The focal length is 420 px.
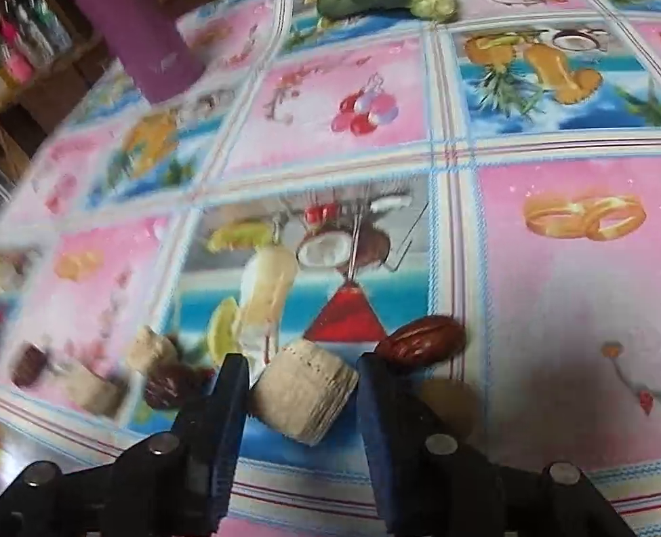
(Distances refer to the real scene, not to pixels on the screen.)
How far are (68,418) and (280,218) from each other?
0.501 ft

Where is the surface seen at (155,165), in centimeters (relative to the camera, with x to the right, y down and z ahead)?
(-12.9, -7.7, 28.3)

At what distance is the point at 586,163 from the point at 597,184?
1.3cm

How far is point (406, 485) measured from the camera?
7.0 centimetres

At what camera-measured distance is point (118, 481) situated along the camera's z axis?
62 mm

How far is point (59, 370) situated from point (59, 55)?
1.580 metres

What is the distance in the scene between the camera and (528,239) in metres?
0.149

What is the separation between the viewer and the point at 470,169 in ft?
0.585

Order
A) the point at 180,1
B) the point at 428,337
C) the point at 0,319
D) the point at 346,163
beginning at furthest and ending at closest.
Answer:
the point at 180,1 > the point at 0,319 > the point at 346,163 > the point at 428,337

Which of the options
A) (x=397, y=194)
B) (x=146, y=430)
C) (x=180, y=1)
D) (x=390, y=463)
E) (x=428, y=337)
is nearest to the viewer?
(x=390, y=463)

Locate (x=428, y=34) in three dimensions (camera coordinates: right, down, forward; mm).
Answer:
(74, -169, 265)

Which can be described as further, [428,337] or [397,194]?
[397,194]

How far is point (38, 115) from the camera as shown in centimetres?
132.4

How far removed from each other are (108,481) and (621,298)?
0.528 feet

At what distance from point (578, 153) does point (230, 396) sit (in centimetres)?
17.5

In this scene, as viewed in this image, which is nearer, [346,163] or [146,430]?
[146,430]

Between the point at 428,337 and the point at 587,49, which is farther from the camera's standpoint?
the point at 587,49

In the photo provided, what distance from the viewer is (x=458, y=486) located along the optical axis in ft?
0.217

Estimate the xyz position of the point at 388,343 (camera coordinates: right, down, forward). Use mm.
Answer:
(19, 24, 135)

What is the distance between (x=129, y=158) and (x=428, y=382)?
0.977 feet

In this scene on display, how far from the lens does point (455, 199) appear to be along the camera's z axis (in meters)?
0.172

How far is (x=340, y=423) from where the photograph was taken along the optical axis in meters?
0.135

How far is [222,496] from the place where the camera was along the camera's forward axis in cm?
7.3
